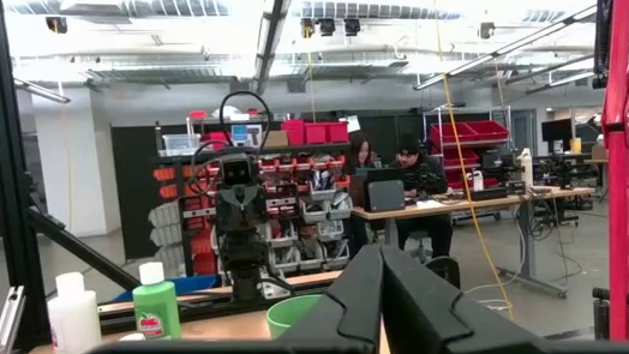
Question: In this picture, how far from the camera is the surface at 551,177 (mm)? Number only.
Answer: 2907

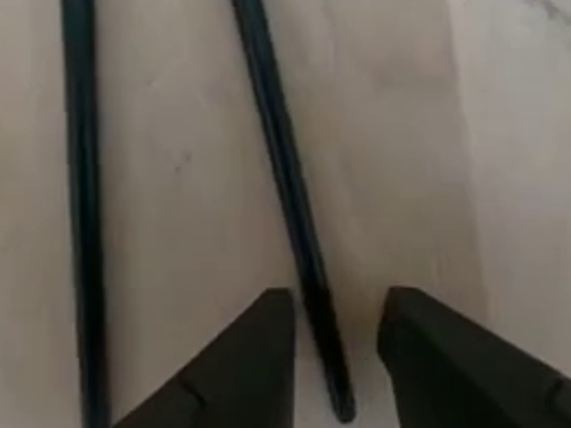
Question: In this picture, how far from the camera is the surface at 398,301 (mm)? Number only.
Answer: 98

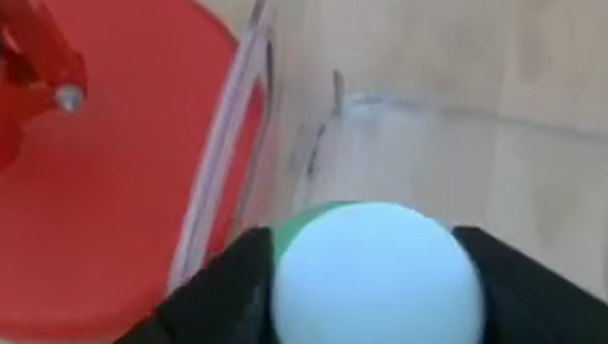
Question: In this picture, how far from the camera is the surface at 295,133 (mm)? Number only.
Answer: 269

